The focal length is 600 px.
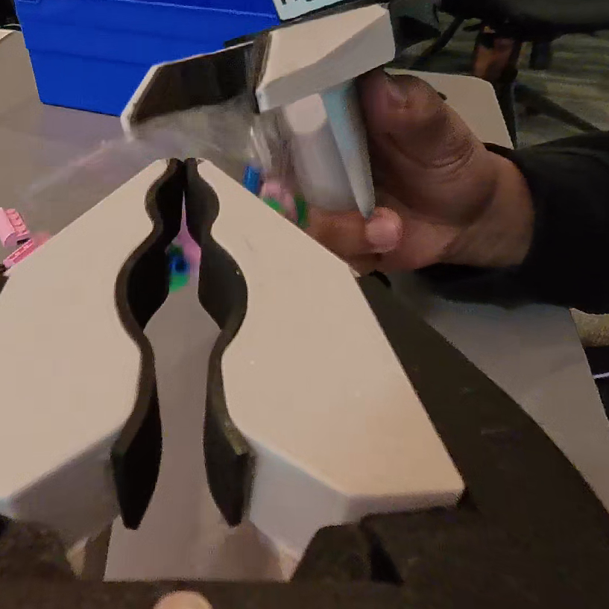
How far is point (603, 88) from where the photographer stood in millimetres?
2868

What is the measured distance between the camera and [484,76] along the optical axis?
2389 millimetres

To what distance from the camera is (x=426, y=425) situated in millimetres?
79

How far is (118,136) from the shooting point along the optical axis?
17.99 inches

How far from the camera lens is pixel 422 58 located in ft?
9.681

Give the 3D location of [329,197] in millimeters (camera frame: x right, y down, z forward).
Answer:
(8, -43, 231)

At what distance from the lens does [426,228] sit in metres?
0.275

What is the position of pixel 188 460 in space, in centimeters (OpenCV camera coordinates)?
(-4.7, 5.9, 24.1)

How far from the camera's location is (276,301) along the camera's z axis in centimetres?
9.2

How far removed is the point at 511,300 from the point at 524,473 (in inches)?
11.44

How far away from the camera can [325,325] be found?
9.0cm

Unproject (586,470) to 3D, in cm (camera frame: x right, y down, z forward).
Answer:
(10.4, 6.0, 26.9)

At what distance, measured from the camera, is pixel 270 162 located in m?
0.179
